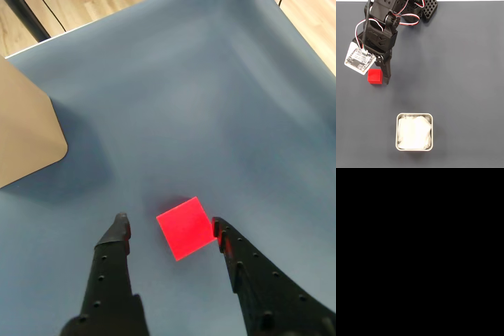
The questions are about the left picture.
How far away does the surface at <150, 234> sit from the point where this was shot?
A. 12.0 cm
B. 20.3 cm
B
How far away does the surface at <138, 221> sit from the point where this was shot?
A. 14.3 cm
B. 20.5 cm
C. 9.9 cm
B
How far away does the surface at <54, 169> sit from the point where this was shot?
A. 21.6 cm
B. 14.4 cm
A
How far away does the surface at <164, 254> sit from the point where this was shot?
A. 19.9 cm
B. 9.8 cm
A
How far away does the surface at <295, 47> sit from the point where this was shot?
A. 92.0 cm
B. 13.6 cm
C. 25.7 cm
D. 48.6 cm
C
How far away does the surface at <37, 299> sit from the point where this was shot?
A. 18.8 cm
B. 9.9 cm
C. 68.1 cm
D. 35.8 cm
A
